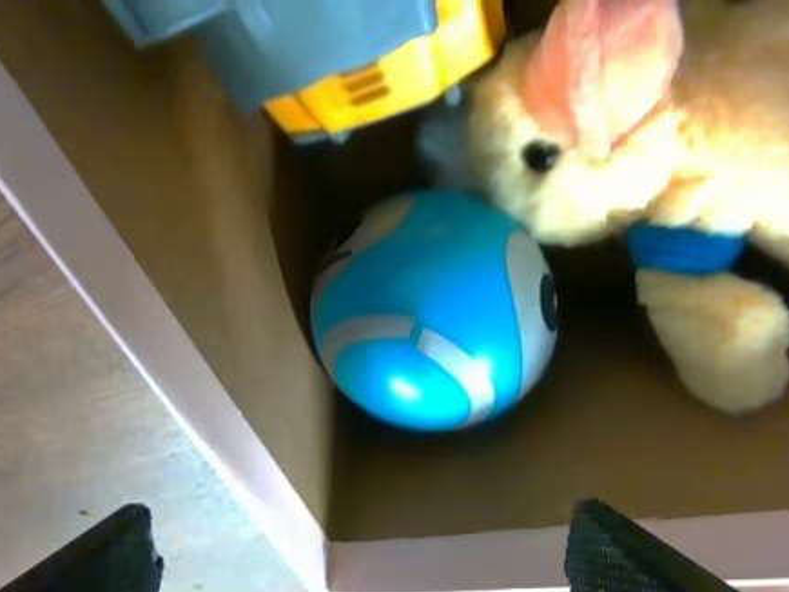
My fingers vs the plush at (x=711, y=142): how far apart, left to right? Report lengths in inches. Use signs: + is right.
2.6

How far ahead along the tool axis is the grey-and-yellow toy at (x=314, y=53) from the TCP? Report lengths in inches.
1.1

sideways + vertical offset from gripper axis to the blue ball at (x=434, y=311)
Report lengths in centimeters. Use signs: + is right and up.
[1.4, 2.1]

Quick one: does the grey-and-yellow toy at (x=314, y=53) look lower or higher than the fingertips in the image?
higher

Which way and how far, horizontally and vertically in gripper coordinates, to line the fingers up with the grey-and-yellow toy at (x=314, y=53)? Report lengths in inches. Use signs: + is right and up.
[-0.3, 2.8]

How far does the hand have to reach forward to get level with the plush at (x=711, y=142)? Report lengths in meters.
0.043

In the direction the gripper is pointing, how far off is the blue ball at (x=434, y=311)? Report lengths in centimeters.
4.0

